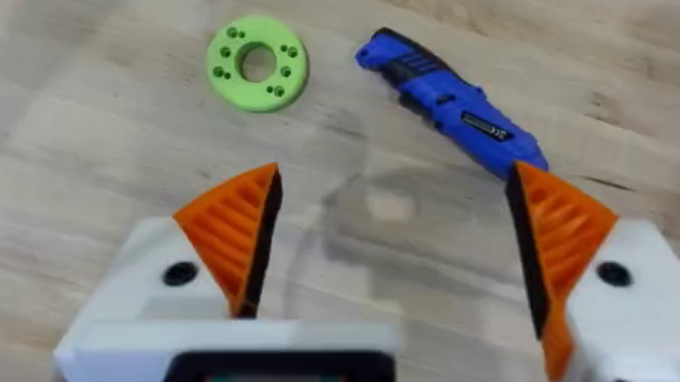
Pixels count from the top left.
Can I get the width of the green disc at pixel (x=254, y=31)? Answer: About 0.089 meters across.
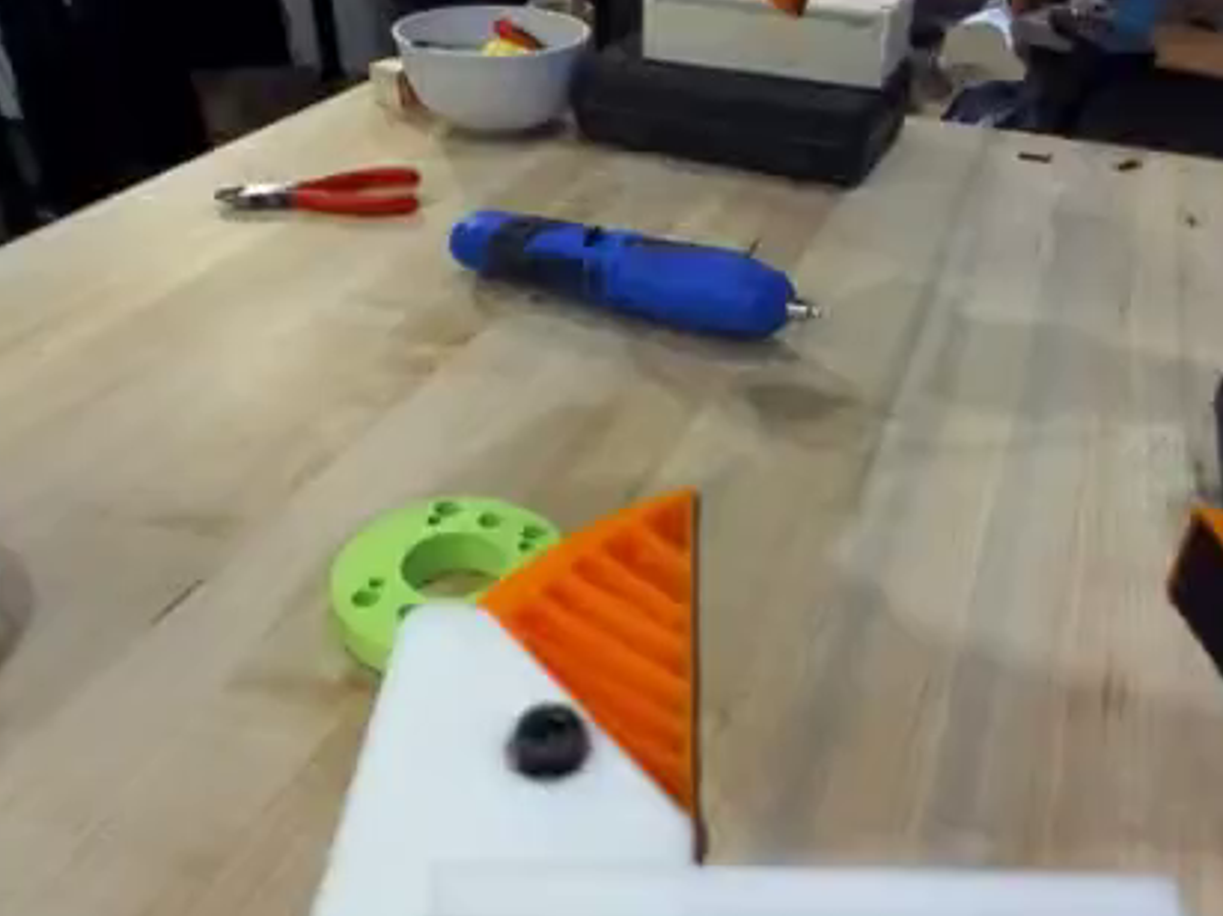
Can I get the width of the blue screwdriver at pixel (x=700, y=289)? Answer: About 0.040 meters across.
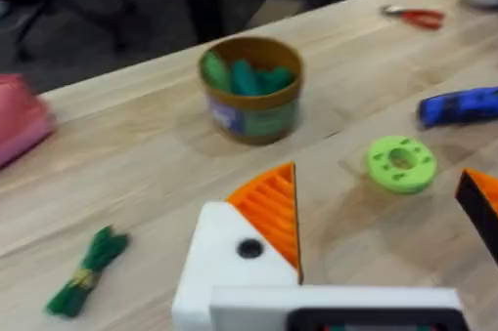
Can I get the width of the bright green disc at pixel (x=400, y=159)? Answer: About 0.086 meters across.
